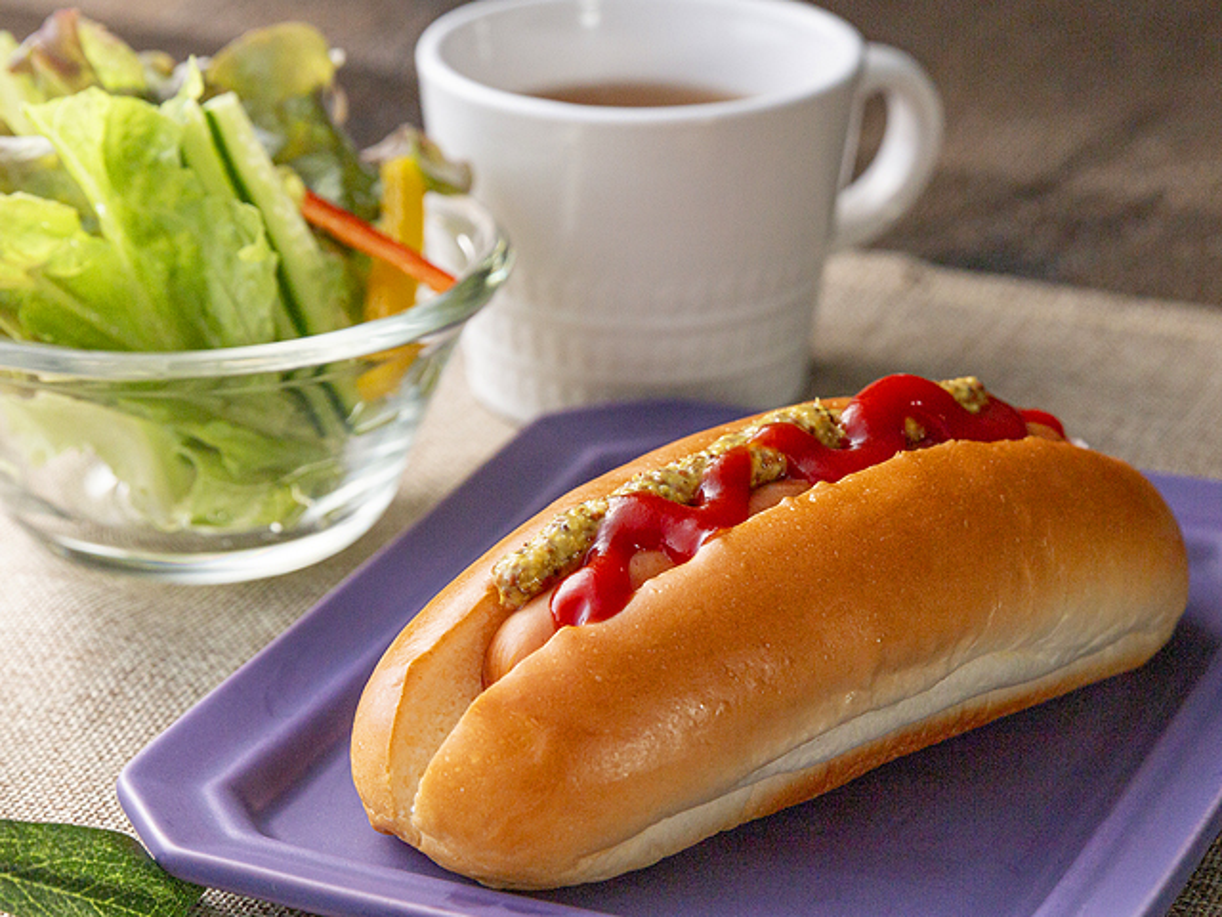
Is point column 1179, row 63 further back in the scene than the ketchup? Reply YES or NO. YES
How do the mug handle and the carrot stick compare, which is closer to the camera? carrot stick
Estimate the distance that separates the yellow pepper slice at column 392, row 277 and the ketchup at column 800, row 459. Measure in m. 0.106
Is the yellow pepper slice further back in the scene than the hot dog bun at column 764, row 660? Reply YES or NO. YES
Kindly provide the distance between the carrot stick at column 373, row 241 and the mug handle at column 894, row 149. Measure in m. 0.143
